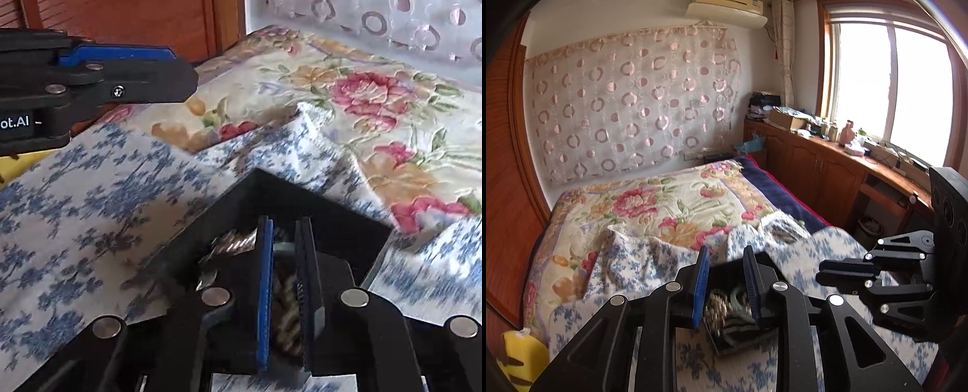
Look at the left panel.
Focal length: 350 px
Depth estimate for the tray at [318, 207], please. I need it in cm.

Looks like 26.8 centimeters.

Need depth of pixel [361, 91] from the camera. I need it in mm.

Maybe 1040 millimeters.

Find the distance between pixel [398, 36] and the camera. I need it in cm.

The camera is 168.8 centimeters from pixel [398, 36].

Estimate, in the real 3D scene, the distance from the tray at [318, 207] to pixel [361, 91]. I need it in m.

It comes to 0.904 meters.

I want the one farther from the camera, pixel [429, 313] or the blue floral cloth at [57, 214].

I'd go with the blue floral cloth at [57, 214].

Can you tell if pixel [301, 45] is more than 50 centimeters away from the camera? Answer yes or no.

Yes.

